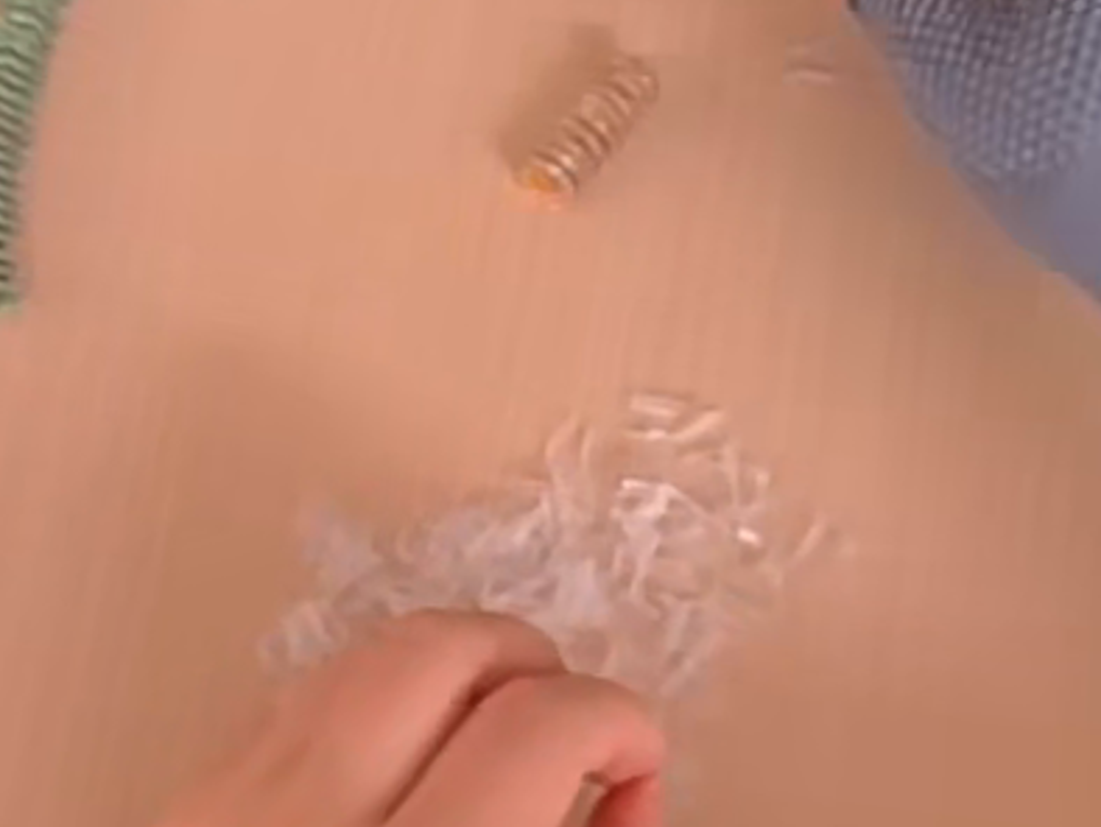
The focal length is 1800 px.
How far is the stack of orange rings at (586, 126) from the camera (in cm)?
40.6
